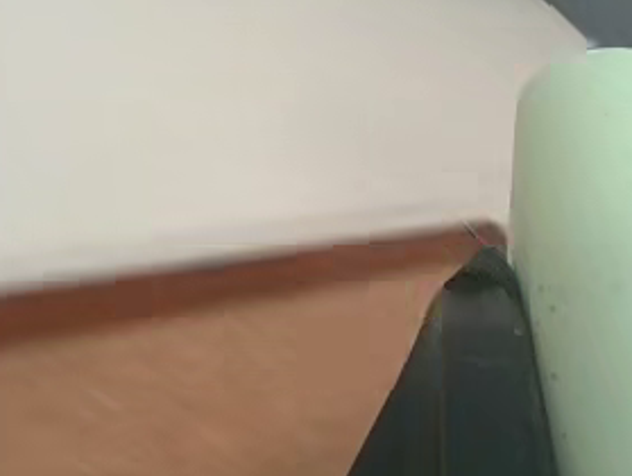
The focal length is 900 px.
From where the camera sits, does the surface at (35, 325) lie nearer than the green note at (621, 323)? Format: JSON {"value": false}
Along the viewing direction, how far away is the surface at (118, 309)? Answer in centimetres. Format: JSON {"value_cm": 24.9}
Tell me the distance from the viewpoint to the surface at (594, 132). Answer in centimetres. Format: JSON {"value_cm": 8.6}
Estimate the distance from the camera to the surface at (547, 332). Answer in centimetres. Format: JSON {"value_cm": 7.5}
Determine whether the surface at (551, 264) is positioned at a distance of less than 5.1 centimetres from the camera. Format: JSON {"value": false}
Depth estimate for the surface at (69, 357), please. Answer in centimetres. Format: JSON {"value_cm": 23.1}
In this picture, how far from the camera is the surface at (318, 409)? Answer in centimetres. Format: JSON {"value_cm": 25.1}
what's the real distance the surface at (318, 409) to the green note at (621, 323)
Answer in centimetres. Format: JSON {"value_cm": 18.7}
